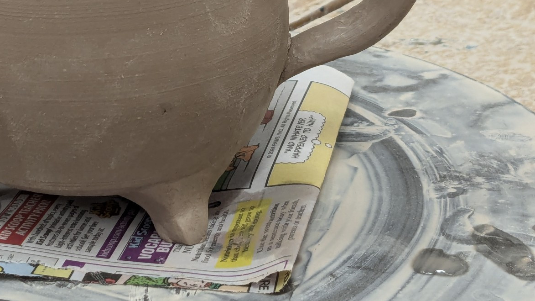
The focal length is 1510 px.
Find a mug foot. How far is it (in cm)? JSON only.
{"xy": [178, 207], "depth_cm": 43.0}
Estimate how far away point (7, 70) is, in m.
0.407
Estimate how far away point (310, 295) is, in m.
0.411
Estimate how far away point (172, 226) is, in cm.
43.1
